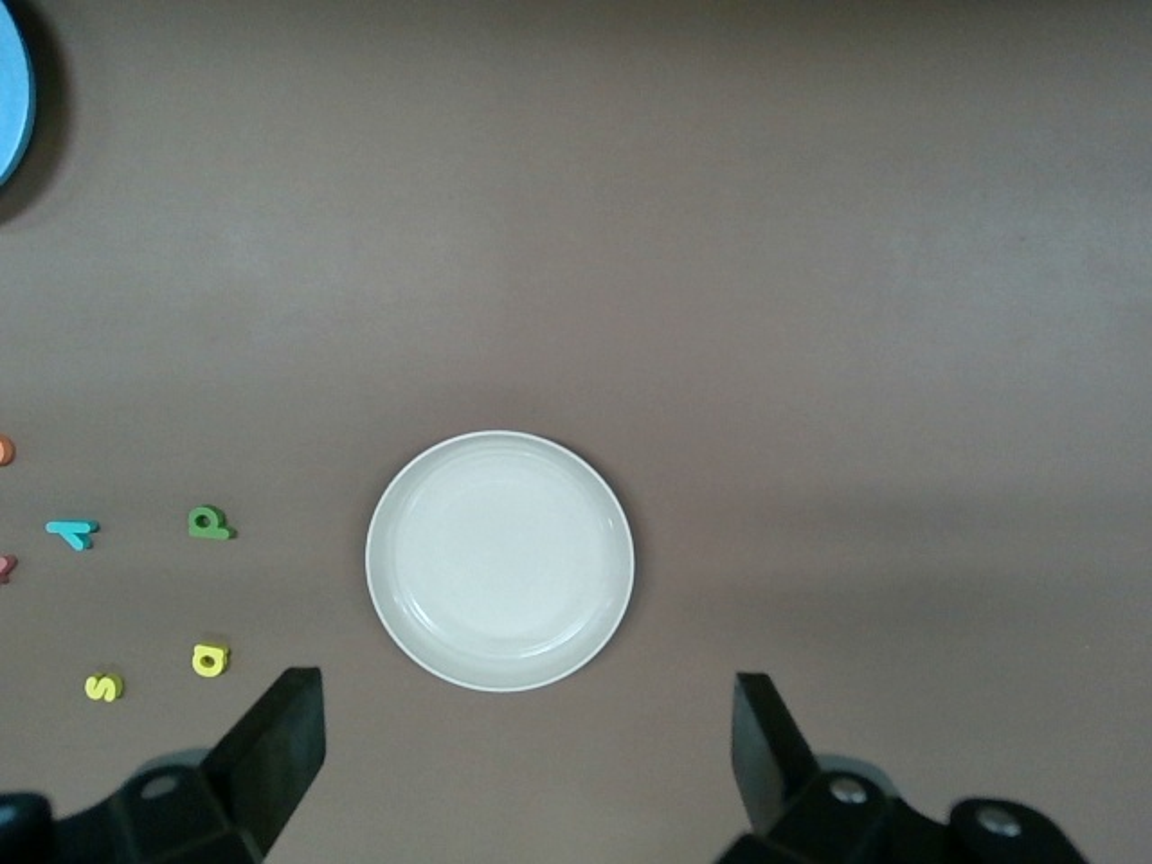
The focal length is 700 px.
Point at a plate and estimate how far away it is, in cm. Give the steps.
Location: (497, 558)
Edge pixels: (366, 560), (632, 560)
Span in pixels = 632 - 366 = 266 px
Physical span ~ 19.7 cm
Distance from the camera = focal length * physical span / span in pixels = 700 * 19.7 / 266 = 51.8 cm
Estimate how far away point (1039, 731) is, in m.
0.538
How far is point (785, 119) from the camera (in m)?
0.496
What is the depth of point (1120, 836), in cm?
54.3
